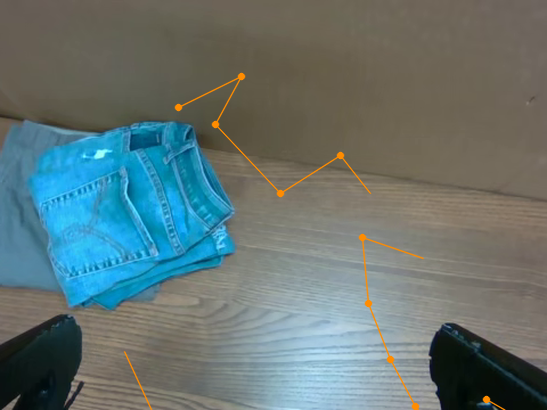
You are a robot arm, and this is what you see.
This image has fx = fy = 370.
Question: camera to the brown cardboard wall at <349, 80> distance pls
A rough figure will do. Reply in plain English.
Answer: 455 millimeters.

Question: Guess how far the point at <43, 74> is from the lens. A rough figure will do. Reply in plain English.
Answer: About 510 millimeters.

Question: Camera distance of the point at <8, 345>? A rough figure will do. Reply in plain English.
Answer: I'd say 72 millimeters.

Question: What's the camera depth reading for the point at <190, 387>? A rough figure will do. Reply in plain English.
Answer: 479 millimeters, roughly.

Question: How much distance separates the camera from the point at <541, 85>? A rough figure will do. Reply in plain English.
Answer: 428 millimeters or so.

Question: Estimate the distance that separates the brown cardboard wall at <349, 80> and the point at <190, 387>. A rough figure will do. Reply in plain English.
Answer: Just about 441 millimeters.

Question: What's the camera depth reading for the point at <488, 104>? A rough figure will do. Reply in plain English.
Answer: 464 millimeters, roughly.

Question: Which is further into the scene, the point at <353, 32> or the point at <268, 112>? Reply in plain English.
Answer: The point at <268, 112> is further away.

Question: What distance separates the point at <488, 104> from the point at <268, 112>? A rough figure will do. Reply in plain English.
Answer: Looks like 280 millimeters.

